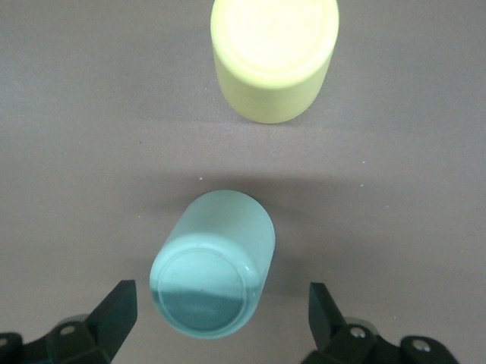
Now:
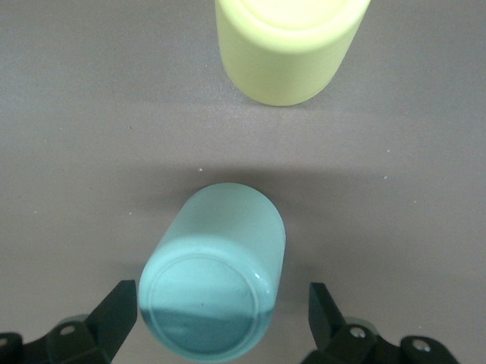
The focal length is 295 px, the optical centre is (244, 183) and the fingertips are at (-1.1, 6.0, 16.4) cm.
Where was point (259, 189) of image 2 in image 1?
[251, 195]
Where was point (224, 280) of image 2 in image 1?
[219, 270]
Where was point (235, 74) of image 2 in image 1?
[230, 99]
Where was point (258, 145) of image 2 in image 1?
[251, 157]
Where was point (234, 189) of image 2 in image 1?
[230, 195]
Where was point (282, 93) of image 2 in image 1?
[270, 115]
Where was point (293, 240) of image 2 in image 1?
[282, 240]
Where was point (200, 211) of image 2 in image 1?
[200, 215]
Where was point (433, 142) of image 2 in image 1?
[402, 154]
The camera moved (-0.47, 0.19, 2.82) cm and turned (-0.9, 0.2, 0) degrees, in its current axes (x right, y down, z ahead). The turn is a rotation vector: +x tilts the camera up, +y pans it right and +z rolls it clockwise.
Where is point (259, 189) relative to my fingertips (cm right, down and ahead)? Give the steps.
Match in image 1: (251, 195)
Lens distortion: small
Corrected for the turn = (251, 195) rotated by (0.9, -0.2, 0) degrees = (250, 190)
Parallax in x = 250 − 259 = -9 px, too small to triangulate
Estimated depth ≈ 19.1 cm
Right of the camera = (x − centre x) × depth ÷ focal length = (259 − 244) × 19.1 ÷ 295 = 1.0 cm
Down from the camera = (y − centre y) × depth ÷ focal length = (189 − 183) × 19.1 ÷ 295 = 0.4 cm
From the fingertips = (right, down, depth) − fingertips = (1.0, 0.4, 19.1) − (-1.1, 6.0, 16.4) = (2.1, -5.6, 2.7) cm
Would the fingertips close on that exact spot? no
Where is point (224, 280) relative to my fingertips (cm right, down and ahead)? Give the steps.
Match in image 1: (219, 270)
Lens distortion: small
Corrected for the turn = (219, 270) rotated by (0.9, -0.2, 0) degrees = (218, 265)
Parallax in y = 265 − 280 = -15 px
Pixels from centre = 265 − 183 = 82 px
Depth = (focal length × move down − pixels from centre × move ahead) ÷ parallax = (295 × 0.19 − 82 × 2.82) ÷ (-15) = (56.05 − 231.24) ÷ (-15) = -175.19 ÷ (-15) = 11.7 cm
Right of the camera = (x − centre x) × depth ÷ focal length = (224 − 244) × 11.7 ÷ 295 = -0.8 cm
Down from the camera = (y − centre y) × depth ÷ focal length = (280 − 183) × 11.7 ÷ 295 = 3.8 cm
From the fingertips = (right, down, depth) − fingertips = (-0.8, 3.8, 11.7) − (-1.1, 6.0, 16.4) = (0.3, -2.2, -4.7) cm
Would the fingertips close on that exact spot? no
